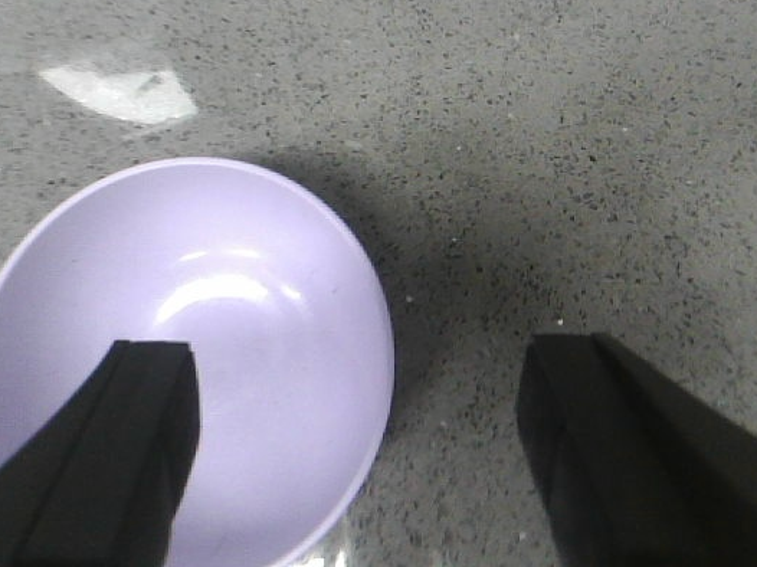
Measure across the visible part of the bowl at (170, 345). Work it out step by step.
Actual size ≈ 13.1 cm
Opposite edges: (2, 269), (379, 441)
Size in pixels = √((379 - 2)² + (441 - 269)²) = 414 px
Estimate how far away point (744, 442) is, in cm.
8.1
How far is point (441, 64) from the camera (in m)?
0.307
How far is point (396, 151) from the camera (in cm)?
29.6
